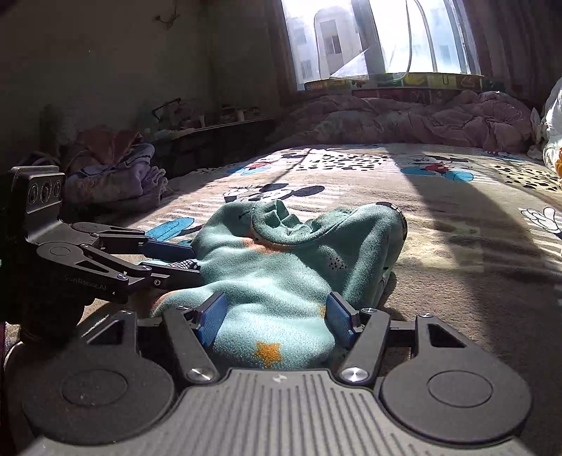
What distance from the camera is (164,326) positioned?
0.261 ft

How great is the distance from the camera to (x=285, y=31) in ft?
5.048

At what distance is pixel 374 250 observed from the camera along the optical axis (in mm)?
147

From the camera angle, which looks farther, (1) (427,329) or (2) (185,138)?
(2) (185,138)

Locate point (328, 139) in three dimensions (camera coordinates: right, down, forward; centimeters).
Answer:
(27.4, -51.9, 131.0)

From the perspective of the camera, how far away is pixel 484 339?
0.121 metres

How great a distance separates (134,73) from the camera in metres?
1.463

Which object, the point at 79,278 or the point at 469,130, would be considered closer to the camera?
the point at 79,278

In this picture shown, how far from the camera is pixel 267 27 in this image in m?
1.582

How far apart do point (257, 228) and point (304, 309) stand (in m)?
0.106

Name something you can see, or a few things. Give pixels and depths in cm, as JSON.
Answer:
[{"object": "crumpled purple quilt", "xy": [404, 116], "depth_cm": 114.1}, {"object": "sweatshirt", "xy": [292, 274], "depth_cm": 16.5}]

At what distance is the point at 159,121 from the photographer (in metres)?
1.617

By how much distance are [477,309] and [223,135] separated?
1875 millimetres

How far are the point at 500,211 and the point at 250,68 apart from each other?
6.934 feet

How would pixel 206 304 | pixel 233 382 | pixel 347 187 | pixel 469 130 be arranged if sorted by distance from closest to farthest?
pixel 233 382 → pixel 206 304 → pixel 347 187 → pixel 469 130

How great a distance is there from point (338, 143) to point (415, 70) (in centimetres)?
73.5

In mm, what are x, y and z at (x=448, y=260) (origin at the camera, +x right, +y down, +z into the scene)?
(162, 23, 210)

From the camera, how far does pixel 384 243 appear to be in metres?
0.147
